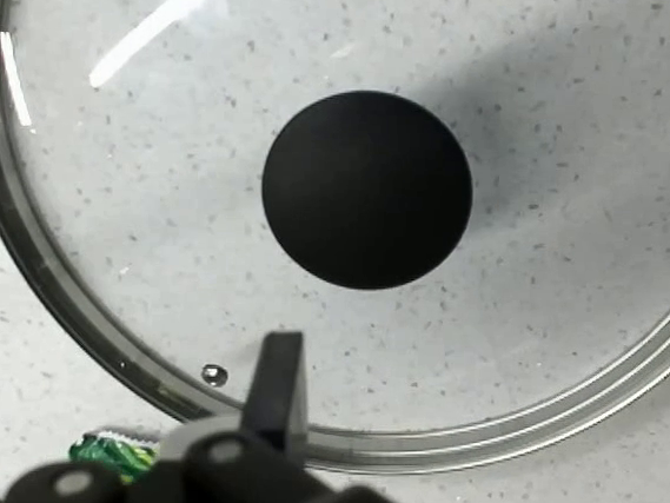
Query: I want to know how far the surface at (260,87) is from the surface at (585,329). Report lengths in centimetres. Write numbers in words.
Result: Fifteen centimetres
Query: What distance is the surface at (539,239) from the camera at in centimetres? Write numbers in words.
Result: Thirty-one centimetres
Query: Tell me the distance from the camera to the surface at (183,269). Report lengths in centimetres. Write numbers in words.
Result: Thirty-three centimetres
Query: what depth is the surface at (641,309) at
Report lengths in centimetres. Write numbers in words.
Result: Thirty-two centimetres
